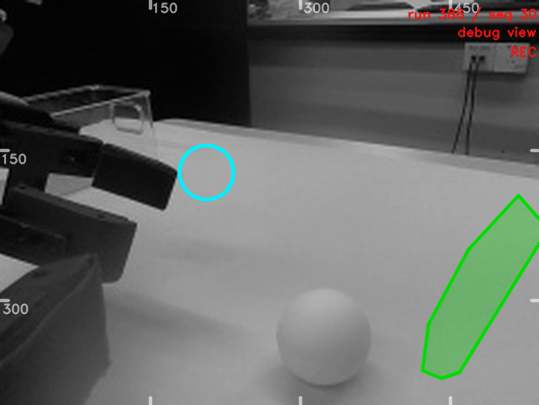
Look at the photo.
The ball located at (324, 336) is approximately 3.8 cm in width.
